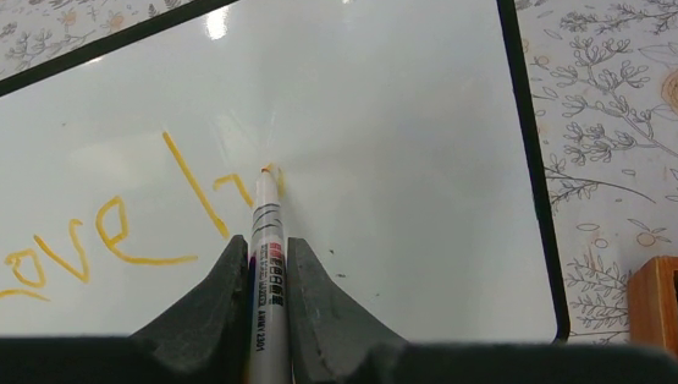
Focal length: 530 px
* **the spot at x=602, y=318 depth value:** 30 centimeters.
* **further back: the spot at x=144, y=291 or the spot at x=572, y=153:** The spot at x=572, y=153.
* **depth at the spot at x=676, y=171:** 33 centimeters.
* **front-most of the spot at x=390, y=257, the spot at x=466, y=366:** The spot at x=466, y=366.
* **the spot at x=32, y=4–the spot at x=602, y=318 distance:** 57 centimeters.
* **sensor-to-spot at x=32, y=4 distance:** 51 centimeters.
* **the spot at x=572, y=153–the spot at x=390, y=257 distance:** 17 centimeters.
